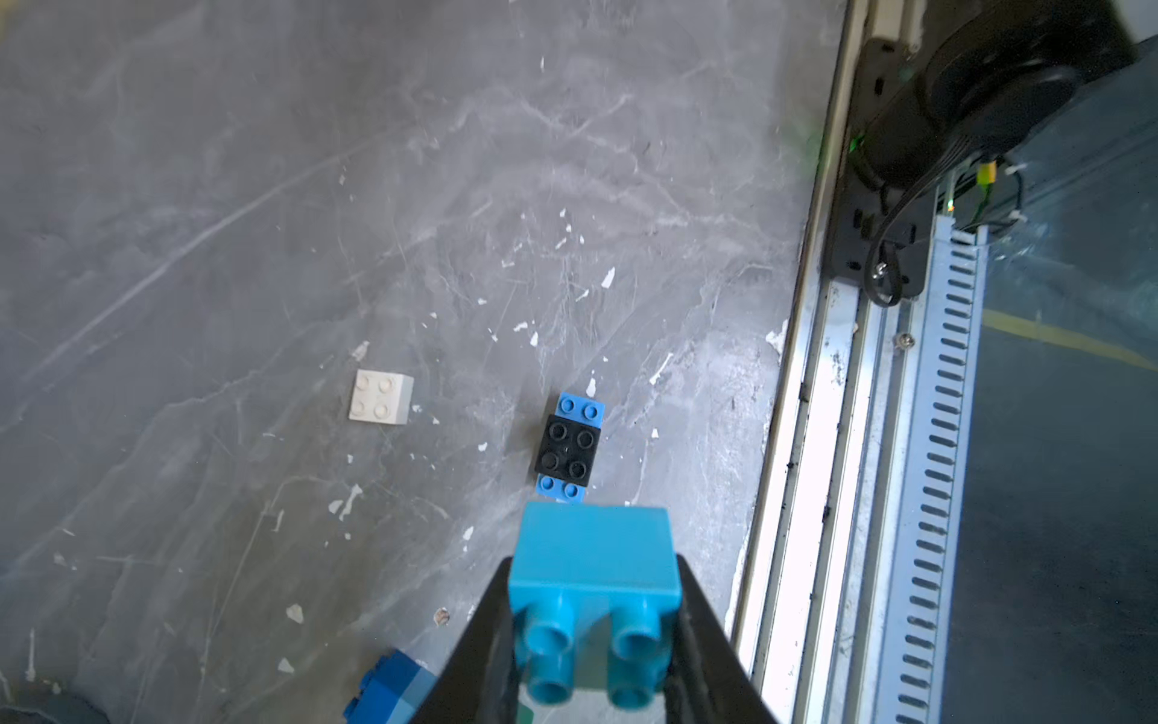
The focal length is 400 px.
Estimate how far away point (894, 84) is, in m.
0.323
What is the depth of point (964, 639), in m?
0.258
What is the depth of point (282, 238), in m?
0.312
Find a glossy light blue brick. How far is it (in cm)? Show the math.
Pixel: (593, 586)
Opposite edges: (510, 602), (677, 610)
Size in pixels = √((677 - 510)² + (610 - 602)²) = 167 px
True size ≈ 3.0 cm
Distance from the camera = focal length · true size / size in pixels = 400 · 3.0 / 167 = 7.2 cm
